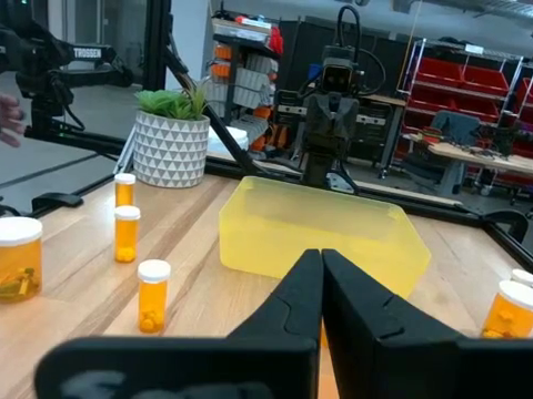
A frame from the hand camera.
Q: How far should the hand move laterally to line up with the bottle seen at [128, 214]? A rough figure will do.
A: About 179mm to the left, I think.
Q: How far are the pincers' tips from the white cap seen at [7, 232]? A rough figure will do.
A: 314mm from the fingertips.
Q: Along the gripper's pointing direction, would the bottle seen at [128, 214] lie beyond a 400mm advance? Reply YES or NO.
A: NO
